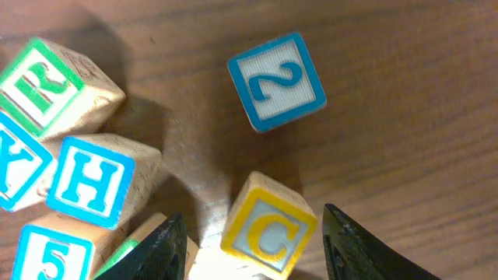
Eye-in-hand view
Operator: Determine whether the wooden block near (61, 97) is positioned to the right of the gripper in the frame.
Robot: No
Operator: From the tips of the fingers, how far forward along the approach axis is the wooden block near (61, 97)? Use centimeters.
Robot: 2.4 cm ahead.
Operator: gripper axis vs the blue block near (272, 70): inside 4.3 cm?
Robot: No
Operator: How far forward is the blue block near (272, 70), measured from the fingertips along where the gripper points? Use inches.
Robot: 1.0 in along the approach axis.
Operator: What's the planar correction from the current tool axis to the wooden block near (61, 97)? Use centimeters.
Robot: Shift 7.3 cm to the left and 4.5 cm up.
